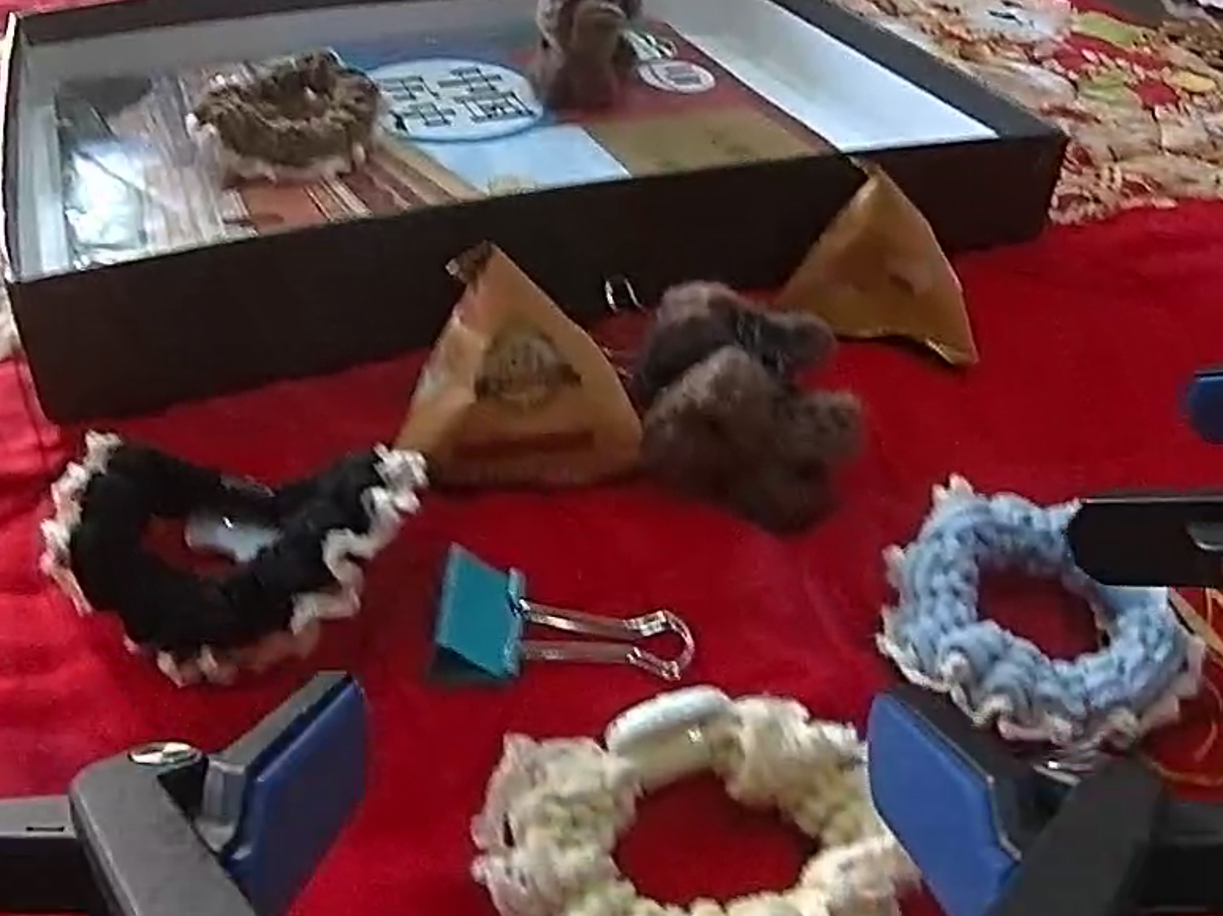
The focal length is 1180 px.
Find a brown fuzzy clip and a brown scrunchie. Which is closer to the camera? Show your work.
Brown fuzzy clip: pixel (741, 399), depth ~ 24.0 cm
Brown scrunchie: pixel (290, 122), depth ~ 36.2 cm
Comparison: 24.0 < 36.2
Closer: brown fuzzy clip
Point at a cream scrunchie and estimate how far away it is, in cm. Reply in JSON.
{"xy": [693, 866], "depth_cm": 18.0}
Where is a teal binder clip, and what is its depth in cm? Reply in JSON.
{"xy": [488, 620], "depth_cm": 21.8}
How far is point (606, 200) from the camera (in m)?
0.295
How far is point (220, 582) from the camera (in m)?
0.198
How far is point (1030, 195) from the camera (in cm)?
37.1
